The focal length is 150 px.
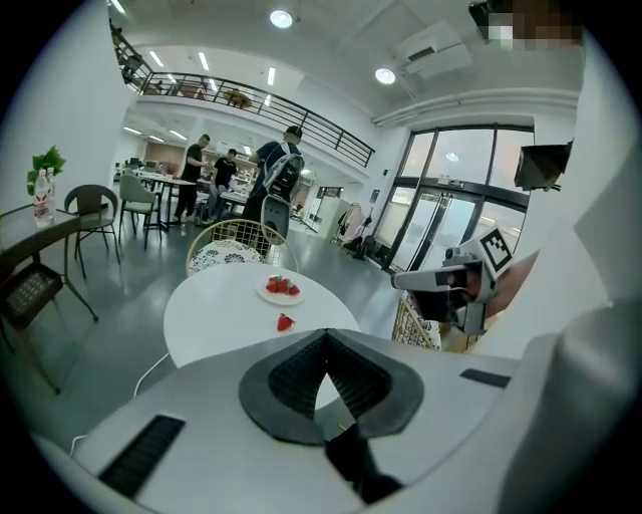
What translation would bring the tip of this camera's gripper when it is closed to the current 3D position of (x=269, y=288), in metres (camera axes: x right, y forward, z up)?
(-0.158, 0.294, -0.033)

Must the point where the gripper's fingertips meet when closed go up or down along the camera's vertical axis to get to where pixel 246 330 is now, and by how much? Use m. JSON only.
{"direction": "down", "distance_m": 0.095}

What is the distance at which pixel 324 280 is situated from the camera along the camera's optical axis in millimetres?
2360

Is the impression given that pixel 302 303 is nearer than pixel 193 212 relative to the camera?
Yes

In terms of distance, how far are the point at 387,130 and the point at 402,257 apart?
15.384ft

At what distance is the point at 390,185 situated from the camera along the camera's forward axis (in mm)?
4317

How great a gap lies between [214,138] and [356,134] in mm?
4519

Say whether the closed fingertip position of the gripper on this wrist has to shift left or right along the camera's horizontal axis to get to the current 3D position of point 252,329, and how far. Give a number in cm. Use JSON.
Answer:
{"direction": "left", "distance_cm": 15.4}

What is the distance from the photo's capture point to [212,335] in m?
0.225

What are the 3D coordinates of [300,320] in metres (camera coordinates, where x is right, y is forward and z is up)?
(-0.057, 0.362, -0.158)

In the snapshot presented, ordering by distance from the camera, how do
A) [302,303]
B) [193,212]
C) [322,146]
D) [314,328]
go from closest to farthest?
[314,328]
[302,303]
[193,212]
[322,146]

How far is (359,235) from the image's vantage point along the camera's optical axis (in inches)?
175.22

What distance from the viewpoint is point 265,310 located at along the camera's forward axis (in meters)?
0.348

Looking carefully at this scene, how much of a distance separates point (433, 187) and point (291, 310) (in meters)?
4.500

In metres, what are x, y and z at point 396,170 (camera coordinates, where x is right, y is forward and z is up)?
(2.335, 4.166, 2.791)

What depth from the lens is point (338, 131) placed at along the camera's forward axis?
4.014 metres

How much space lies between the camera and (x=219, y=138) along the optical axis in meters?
3.272

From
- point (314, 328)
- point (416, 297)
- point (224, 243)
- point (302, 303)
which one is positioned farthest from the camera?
point (224, 243)

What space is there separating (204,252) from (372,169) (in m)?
5.691

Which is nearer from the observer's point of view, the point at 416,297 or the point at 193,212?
the point at 416,297

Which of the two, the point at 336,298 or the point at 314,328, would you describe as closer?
the point at 314,328

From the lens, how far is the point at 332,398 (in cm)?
20.0

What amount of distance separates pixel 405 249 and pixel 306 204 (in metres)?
4.107

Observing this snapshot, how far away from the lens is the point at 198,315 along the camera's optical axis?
24.6 cm

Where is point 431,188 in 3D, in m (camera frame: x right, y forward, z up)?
(2.836, 3.271, 1.820)

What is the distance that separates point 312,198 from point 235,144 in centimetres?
339.0

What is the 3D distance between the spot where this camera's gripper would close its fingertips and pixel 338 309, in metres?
0.374
